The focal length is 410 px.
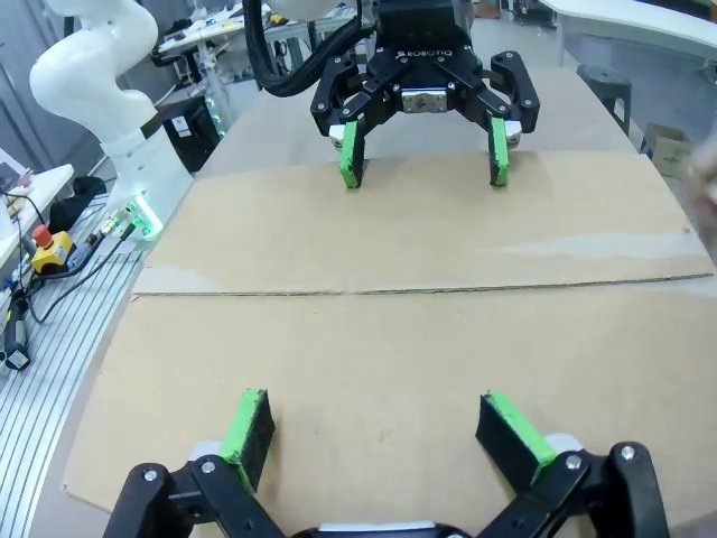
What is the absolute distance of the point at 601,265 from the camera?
7.37 inches

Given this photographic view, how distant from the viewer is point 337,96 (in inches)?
10.45

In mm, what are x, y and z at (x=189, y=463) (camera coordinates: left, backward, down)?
(50, -102, 54)

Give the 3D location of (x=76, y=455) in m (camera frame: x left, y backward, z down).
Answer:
(0.133, -0.144, 0.083)

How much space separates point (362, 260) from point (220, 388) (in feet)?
0.327

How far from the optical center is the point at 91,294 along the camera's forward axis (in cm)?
61.5

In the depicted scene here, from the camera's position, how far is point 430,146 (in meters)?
0.474

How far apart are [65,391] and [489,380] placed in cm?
62.6

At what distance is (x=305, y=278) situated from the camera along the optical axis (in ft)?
0.678

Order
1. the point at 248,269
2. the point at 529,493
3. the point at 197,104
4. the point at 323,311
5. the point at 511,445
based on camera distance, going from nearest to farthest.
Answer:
the point at 529,493, the point at 511,445, the point at 323,311, the point at 248,269, the point at 197,104

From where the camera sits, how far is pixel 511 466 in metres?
0.108

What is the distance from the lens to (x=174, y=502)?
0.091m

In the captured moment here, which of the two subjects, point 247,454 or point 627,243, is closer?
point 247,454

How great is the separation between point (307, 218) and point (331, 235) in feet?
0.082

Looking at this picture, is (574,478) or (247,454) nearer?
(574,478)

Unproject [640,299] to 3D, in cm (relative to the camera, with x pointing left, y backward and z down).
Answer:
(-12.6, -15.2, 1.0)

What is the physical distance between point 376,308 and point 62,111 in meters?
0.576

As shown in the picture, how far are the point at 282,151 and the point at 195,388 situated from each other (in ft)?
1.397

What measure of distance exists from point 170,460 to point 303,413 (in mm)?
59

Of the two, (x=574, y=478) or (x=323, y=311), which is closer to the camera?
(x=574, y=478)

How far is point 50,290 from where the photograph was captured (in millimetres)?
646

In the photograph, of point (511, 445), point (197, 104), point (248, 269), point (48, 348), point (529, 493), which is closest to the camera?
point (529, 493)

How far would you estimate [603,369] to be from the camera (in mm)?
136
